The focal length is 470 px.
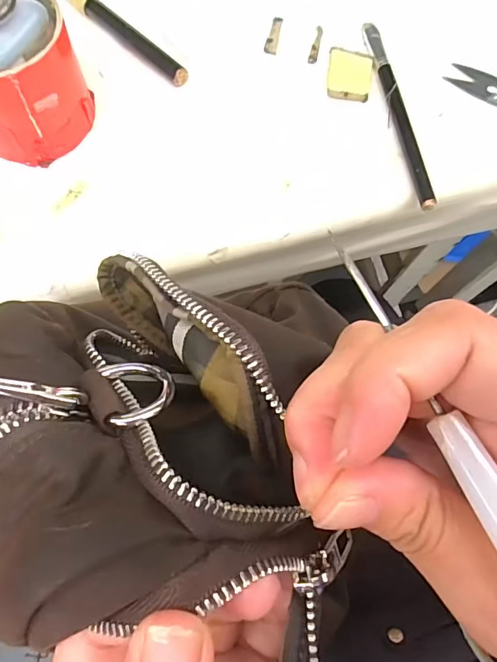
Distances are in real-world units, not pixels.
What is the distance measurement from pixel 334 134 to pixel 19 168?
0.217 metres

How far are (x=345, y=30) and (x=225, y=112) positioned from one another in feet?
0.349

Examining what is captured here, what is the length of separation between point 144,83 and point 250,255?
0.512 feet

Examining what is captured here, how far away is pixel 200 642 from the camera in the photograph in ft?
0.346

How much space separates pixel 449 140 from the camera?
0.314 m

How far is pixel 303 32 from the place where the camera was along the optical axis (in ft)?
1.100

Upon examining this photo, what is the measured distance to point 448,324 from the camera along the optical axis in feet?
0.334

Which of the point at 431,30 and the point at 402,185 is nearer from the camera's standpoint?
the point at 402,185

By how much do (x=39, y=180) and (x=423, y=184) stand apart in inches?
9.89

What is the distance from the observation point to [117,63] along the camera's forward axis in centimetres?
34.3

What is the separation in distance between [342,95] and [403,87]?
0.150ft

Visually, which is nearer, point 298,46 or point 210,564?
point 210,564

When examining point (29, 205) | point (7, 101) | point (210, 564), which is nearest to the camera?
point (210, 564)

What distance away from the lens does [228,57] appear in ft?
1.110

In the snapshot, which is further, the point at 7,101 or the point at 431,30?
the point at 431,30

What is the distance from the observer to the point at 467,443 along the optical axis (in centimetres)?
10.8

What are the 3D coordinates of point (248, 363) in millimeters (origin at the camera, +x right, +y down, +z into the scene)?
(0, 9, 124)

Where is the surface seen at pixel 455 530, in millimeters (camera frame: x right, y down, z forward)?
(49, 47, 110)

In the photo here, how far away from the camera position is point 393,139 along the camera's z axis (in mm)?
316

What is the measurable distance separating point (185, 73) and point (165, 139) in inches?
1.95

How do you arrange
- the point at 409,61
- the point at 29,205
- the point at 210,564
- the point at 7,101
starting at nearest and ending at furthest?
the point at 210,564
the point at 7,101
the point at 29,205
the point at 409,61

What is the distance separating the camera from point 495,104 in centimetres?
32.1

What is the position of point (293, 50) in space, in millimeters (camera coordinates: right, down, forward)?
(33, -201, 335)
